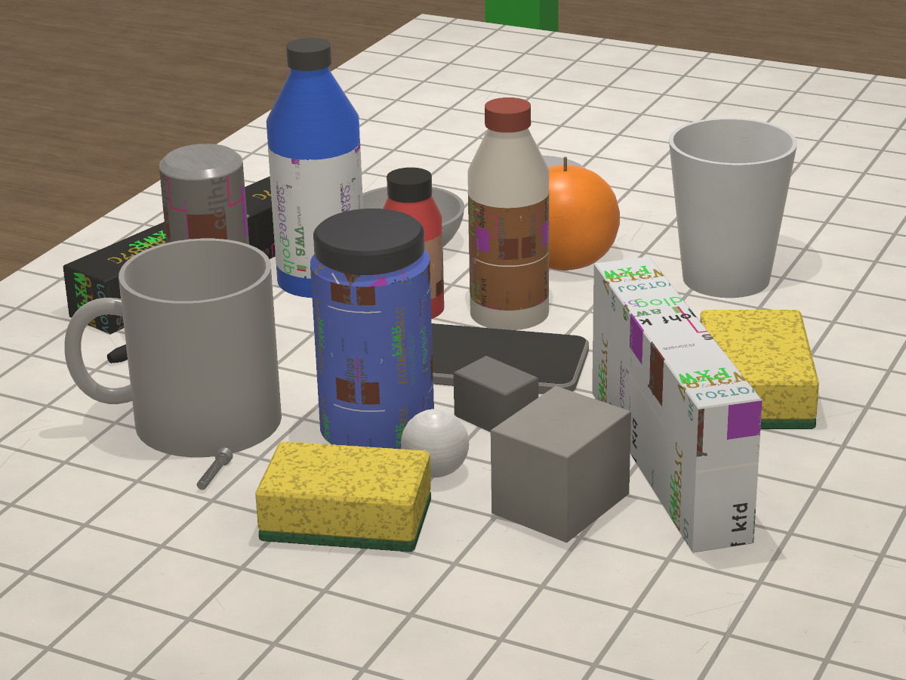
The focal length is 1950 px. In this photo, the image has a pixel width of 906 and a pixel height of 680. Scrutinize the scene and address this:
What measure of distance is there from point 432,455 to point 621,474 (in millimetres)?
109

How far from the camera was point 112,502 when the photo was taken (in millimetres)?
1127

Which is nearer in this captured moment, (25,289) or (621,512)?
(621,512)

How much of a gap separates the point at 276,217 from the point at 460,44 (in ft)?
1.760

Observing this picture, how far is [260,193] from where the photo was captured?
1.424 metres

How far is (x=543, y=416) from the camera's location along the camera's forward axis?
1.094 metres

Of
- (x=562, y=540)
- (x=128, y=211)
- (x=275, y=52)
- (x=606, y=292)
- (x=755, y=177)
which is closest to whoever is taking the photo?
(x=562, y=540)

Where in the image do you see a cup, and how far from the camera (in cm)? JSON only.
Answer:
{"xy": [730, 202], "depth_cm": 130.4}

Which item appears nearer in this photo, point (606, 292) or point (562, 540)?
point (562, 540)

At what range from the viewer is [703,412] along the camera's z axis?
1.028 metres

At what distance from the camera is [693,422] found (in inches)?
40.84

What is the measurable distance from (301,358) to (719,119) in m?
0.339

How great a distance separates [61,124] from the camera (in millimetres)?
3969

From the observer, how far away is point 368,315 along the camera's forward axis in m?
1.115

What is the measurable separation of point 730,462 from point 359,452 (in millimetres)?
211

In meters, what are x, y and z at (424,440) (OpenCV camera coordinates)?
(-0.016, 0.058, 1.121)

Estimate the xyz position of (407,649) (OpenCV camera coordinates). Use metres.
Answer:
(-0.023, 0.158, 0.996)

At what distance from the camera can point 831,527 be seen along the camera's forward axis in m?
1.088

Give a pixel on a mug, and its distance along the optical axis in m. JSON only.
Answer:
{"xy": [192, 347], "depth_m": 1.136}
